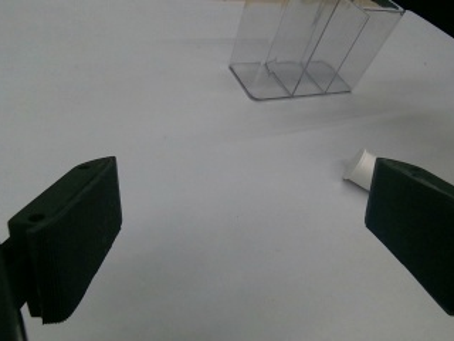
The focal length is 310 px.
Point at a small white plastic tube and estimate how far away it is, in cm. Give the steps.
Pixel: (361, 166)
Edge pixels: (356, 182), (370, 153)
Apparent size = sqrt((370 - 356)^2 + (182 - 153)^2) = 32 px
True size ≈ 2.4 cm
Depth = focal length * true size / apparent size = 310 * 2.4 / 32 = 23.2 cm
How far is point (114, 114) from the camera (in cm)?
23.1
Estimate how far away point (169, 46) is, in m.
0.309
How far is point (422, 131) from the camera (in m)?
0.313
